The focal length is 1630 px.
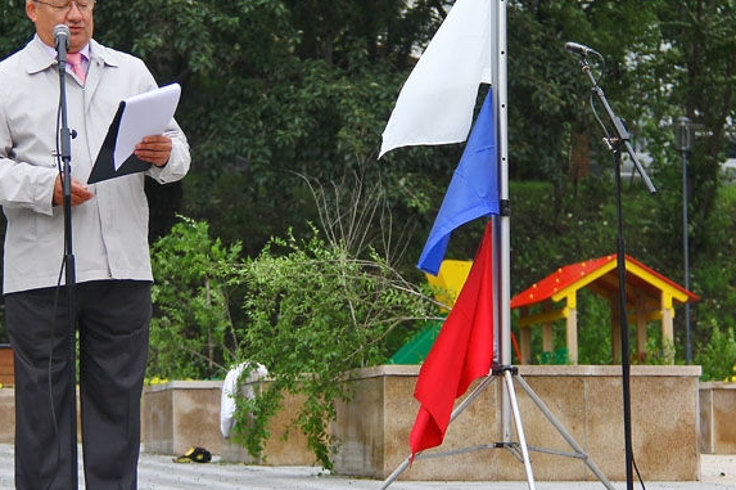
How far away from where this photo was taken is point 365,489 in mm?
10113

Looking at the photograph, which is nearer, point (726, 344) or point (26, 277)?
point (26, 277)

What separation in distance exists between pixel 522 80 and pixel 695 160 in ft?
23.1

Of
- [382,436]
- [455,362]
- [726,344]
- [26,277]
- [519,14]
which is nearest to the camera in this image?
[26,277]

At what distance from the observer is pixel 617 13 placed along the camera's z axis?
26.9m

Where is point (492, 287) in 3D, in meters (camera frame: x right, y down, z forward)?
(0.59, 0.20, 7.78)

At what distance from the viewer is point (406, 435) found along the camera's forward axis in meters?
10.8

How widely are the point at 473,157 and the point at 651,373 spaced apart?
4021 millimetres

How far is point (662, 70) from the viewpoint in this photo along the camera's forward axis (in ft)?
89.8

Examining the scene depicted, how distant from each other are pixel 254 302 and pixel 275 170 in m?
10.7

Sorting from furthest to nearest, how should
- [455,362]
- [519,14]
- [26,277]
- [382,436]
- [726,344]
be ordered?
[519,14] → [726,344] → [382,436] → [455,362] → [26,277]

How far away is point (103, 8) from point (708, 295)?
13267mm

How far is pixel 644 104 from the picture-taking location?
2715 centimetres

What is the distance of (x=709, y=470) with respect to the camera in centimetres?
1338

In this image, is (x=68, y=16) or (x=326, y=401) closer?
(x=68, y=16)

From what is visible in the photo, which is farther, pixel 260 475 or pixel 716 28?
pixel 716 28

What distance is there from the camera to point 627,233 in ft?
102

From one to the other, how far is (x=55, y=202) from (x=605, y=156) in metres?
21.1

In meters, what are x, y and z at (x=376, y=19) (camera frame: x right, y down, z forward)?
(0.14, -3.48, 25.36)

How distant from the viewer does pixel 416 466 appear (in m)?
11.0

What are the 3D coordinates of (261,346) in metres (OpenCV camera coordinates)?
(-0.78, 0.74, 11.89)

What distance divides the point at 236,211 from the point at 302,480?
17560 mm

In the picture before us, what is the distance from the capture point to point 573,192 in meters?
31.7
